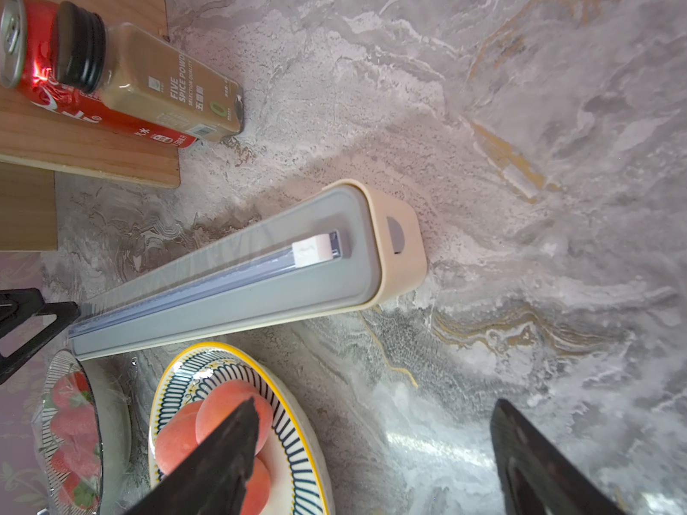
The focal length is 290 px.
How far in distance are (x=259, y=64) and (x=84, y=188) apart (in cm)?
39.2

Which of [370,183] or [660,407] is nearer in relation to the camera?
[660,407]

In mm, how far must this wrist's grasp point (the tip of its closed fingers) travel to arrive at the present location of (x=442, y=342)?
80

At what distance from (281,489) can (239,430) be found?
181mm

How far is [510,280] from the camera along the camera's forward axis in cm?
14.0

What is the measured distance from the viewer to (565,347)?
127 mm

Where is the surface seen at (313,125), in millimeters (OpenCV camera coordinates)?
(-21, -90, 213)

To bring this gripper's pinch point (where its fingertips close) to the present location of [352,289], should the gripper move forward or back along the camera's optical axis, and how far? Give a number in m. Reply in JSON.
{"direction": "forward", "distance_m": 0.027}

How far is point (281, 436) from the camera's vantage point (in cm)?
22.3

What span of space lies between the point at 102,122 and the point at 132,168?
4.5 cm

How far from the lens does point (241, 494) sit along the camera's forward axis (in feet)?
0.296

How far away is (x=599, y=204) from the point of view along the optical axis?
0.388 ft

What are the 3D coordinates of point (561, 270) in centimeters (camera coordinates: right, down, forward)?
(10.3, 0.6, 12.7)

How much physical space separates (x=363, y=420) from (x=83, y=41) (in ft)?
0.869

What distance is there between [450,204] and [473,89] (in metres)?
0.058

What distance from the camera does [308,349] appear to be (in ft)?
0.720

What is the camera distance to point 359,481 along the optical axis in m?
0.195

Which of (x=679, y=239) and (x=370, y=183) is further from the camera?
(x=370, y=183)

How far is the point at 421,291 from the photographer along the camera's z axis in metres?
0.167

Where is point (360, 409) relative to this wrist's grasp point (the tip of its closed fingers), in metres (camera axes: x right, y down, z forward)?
(0.003, 0.045, 0.098)

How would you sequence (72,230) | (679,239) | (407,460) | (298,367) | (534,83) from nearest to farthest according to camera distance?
(679,239), (534,83), (407,460), (298,367), (72,230)

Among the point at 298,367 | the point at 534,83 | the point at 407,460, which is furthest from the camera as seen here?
the point at 298,367

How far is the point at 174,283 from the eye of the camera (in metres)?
0.202

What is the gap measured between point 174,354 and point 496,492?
0.316 meters

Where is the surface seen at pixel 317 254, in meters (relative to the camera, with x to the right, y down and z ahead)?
(-0.010, -0.001, 0.121)

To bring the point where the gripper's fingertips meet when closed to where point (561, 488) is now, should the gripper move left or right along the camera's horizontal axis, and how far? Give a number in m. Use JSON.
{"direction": "right", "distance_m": 0.038}

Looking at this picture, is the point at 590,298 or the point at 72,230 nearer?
the point at 590,298
